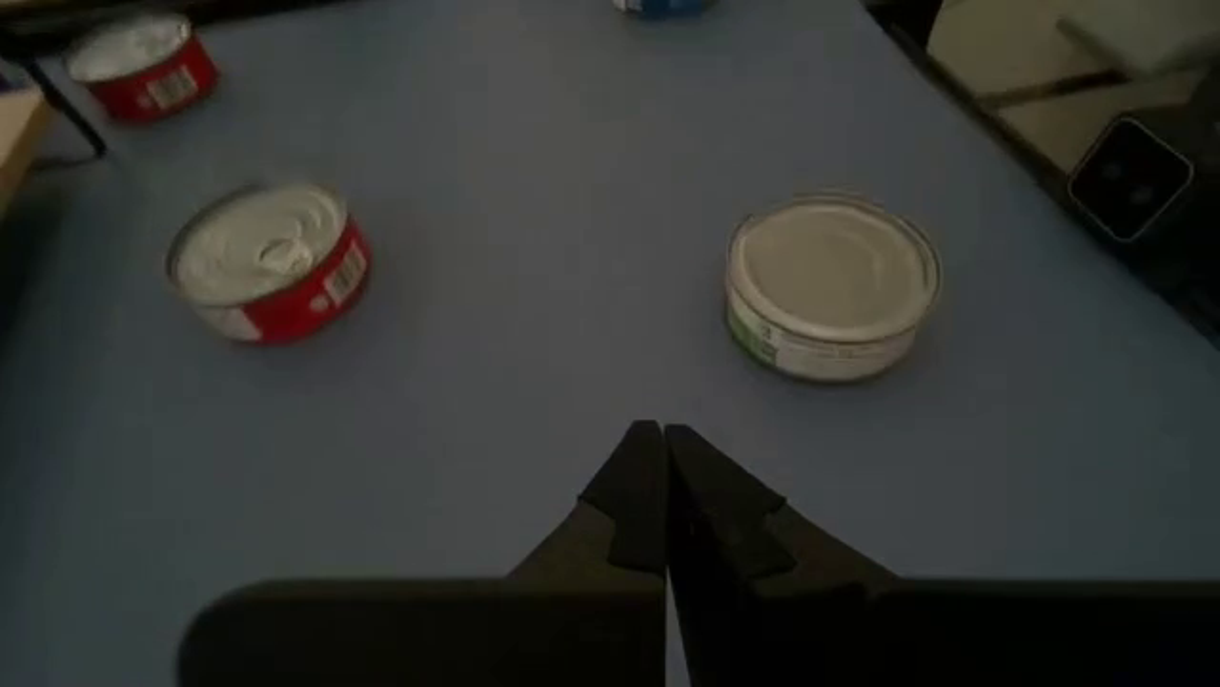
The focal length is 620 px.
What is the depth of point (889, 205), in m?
0.308
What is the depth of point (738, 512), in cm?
7.2
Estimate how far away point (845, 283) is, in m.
0.243
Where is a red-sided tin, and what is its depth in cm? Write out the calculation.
Location: (269, 254)
Edges: (194, 306), (352, 218)
Size in pixels = sqrt((352 - 194)^2 + (306 - 218)^2) = 181 px
True size: about 7.7 cm
Depth = focal length * true size / size in pixels = 620 * 7.7 / 181 = 26.4 cm
